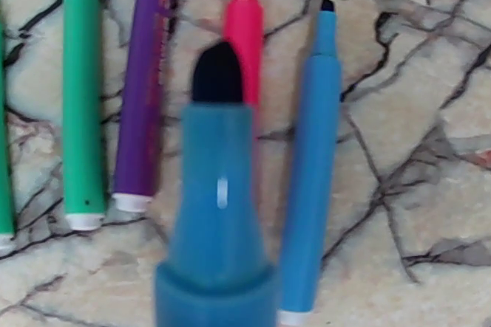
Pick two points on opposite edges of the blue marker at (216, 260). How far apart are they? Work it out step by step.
Real size ~ 1.0 cm
Edges: (166, 260), (268, 260)
Size in pixels = 268 - 166 = 102 px
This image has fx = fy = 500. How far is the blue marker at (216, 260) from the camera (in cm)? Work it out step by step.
Depth = focal length * real size / size in pixels = 500 * 1.0 / 102 = 4.9 cm
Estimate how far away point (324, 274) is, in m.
0.175
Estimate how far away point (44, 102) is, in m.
0.202
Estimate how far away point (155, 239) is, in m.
0.185
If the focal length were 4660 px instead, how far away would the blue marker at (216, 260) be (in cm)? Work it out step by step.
Depth = focal length * real size / size in pixels = 4660 * 1.0 / 102 = 45.7 cm
